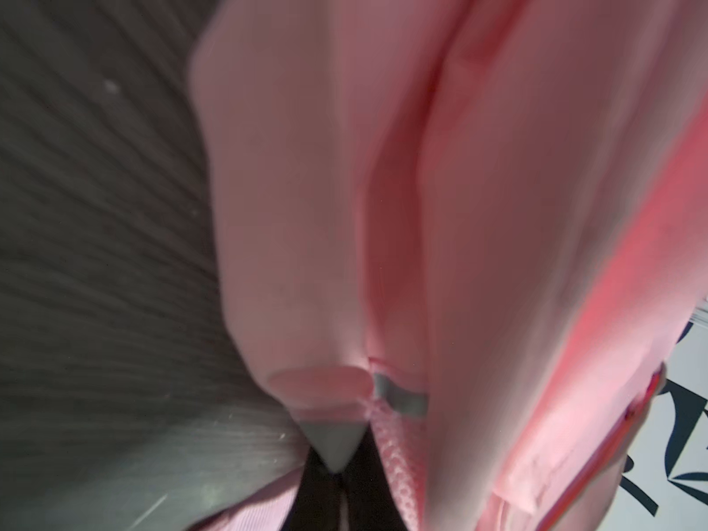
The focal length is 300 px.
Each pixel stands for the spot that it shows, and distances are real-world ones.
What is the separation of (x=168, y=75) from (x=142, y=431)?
6.4cm

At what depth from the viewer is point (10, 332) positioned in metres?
0.04

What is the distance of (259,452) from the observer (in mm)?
98

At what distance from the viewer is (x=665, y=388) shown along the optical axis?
2.107 ft

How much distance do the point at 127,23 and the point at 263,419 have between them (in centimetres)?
9.3

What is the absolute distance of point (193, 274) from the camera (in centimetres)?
5.3

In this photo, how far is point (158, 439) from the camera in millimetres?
65

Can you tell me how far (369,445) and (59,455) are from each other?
0.06 meters

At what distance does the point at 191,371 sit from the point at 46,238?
38mm

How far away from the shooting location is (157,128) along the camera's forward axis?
0.04 m

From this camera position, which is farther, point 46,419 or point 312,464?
point 312,464

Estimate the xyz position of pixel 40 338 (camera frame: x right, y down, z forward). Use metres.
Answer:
(-0.045, 0.010, 0.040)

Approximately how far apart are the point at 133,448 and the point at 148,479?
0.043 ft

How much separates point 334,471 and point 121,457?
4.5cm

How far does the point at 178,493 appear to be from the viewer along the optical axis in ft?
0.25

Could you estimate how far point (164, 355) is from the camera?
0.06 metres

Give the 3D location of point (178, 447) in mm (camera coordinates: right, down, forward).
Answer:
(-43, 41, 70)

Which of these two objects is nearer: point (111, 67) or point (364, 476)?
point (111, 67)

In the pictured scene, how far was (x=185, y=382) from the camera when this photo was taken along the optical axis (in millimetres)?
64

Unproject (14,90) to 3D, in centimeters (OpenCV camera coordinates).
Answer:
(-3.7, -1.8, 2.9)

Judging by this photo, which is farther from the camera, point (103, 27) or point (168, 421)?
point (168, 421)
